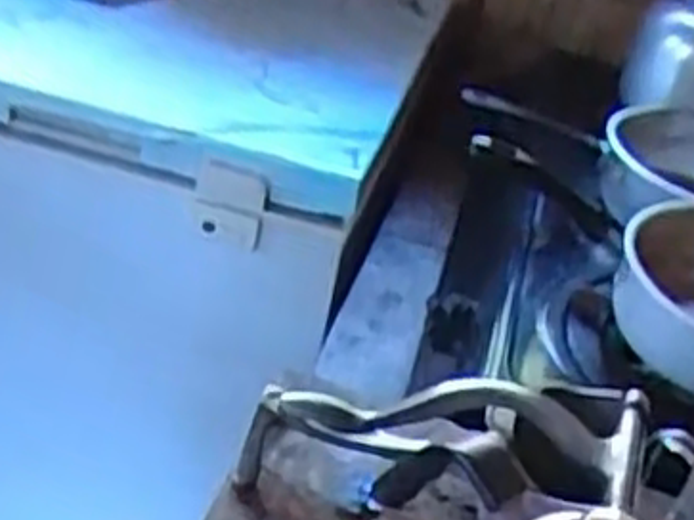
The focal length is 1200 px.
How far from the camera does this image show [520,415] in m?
0.73

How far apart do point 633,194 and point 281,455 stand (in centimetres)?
49.7

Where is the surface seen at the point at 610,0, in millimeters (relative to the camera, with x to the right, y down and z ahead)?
(347, -340, 1607)

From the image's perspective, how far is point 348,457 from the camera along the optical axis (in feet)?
2.57

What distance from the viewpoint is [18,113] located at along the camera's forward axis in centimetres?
124.5

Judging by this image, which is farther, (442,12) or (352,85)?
(442,12)

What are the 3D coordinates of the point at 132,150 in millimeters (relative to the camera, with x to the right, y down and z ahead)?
(-214, -109, 1212)

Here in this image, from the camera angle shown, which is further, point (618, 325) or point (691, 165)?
point (691, 165)

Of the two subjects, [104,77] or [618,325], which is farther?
[104,77]

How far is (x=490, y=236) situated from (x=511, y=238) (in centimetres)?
3.7

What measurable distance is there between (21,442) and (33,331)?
187 millimetres

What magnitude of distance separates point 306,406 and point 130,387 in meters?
0.68

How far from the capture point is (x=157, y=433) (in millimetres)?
1431

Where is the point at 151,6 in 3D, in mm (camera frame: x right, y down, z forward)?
(-220, -285, 1381)

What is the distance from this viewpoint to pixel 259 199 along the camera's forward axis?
47.02 inches

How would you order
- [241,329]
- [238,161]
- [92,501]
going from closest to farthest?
[238,161], [241,329], [92,501]

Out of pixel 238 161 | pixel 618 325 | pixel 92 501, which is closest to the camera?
pixel 618 325

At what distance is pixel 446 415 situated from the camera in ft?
2.45

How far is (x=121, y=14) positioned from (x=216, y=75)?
0.14m

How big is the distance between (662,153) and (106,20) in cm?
62.9

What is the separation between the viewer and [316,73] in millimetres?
1358

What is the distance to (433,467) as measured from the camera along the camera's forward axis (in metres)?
0.66

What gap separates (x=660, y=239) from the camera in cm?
103.8
